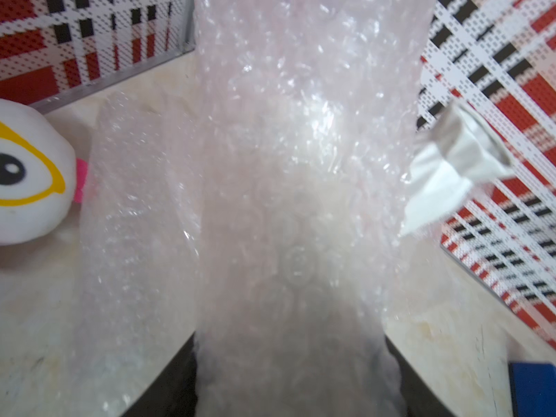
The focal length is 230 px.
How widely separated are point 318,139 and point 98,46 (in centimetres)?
43.9

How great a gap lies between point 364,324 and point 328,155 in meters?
0.047

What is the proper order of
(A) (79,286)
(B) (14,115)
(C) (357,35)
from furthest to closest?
(A) (79,286), (B) (14,115), (C) (357,35)

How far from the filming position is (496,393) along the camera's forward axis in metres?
0.404

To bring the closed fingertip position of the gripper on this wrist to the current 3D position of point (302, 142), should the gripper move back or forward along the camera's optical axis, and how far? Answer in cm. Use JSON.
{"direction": "back", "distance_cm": 2.9}

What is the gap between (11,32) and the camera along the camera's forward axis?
255 mm

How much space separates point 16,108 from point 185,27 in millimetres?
383

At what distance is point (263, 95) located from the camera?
6.8 centimetres

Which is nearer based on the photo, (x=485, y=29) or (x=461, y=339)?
(x=485, y=29)

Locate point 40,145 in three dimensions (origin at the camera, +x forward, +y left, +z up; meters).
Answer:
(0.190, 0.187, 0.047)

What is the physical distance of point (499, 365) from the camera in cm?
44.1

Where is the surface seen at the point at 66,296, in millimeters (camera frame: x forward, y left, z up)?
(211, 185, -72)

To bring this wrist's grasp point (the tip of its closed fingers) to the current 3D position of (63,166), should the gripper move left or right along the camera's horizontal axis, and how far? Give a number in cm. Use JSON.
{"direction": "left", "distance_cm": 18.4}

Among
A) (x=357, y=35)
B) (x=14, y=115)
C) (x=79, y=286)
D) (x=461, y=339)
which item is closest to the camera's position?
(x=357, y=35)

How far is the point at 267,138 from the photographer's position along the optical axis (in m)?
0.068

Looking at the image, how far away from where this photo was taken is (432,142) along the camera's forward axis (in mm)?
185

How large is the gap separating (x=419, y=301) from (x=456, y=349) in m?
0.098

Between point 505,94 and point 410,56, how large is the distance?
434 mm

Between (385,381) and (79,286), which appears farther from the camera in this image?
(79,286)

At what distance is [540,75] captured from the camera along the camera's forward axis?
0.318 meters

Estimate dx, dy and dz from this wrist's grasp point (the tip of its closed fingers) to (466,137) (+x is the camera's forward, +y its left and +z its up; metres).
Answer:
(0.068, -0.133, 0.097)

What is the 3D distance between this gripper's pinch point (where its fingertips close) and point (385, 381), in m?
0.040

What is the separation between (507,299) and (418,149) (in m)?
0.668

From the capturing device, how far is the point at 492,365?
0.430 m

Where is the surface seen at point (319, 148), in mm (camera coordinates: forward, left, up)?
(67, -12, 16)

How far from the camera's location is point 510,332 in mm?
507

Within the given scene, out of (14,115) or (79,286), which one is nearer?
(14,115)
